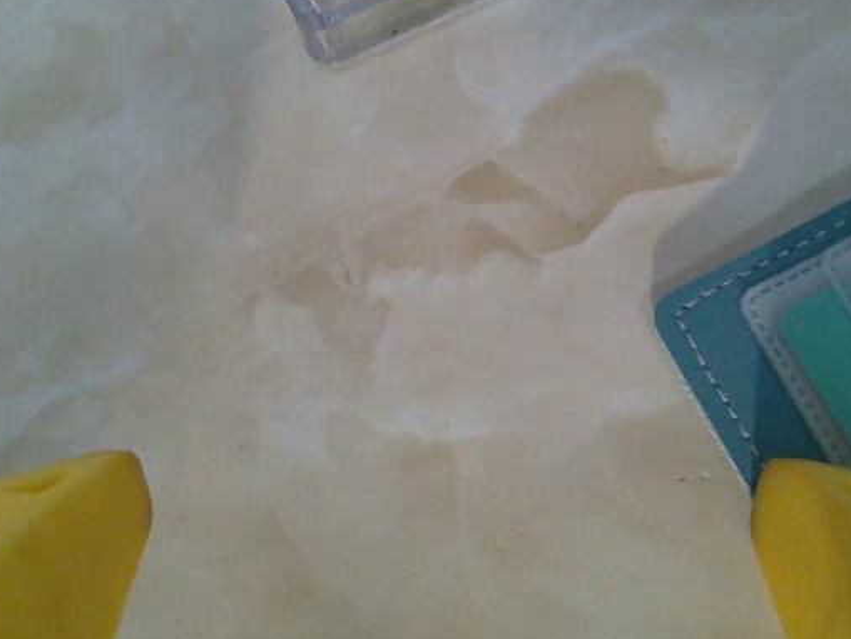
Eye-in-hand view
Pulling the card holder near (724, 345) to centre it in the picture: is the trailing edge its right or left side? Right.
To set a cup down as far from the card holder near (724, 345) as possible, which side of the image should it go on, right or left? Left.
